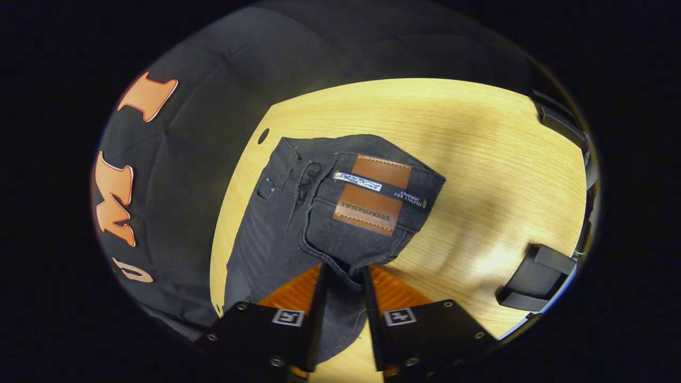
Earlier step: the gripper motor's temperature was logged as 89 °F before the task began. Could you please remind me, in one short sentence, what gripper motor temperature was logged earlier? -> The logged gripper motor temperature was 89 °F.
Can you tell how far the jeans seen at (276, 228) is from the camera, in centimeters? Digits only. -> 22.4
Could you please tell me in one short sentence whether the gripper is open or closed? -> The gripper's fingers look slightly open, with a gap between them.
Of the two, the spot seen at (272, 189) and the spot at (208, 135), which is closest to the camera? -> spot seen at (272, 189)
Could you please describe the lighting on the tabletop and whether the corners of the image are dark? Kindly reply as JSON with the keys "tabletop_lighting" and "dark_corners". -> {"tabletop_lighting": "bright, with a glare spot on the right side", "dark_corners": true}
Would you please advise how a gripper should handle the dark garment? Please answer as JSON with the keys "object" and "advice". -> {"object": "dark garment", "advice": "Pinch a fold of the fabric firmly, lift it slowly, and avoid dragging it across the surface."}
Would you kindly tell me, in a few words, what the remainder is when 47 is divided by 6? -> The remainder is 5.
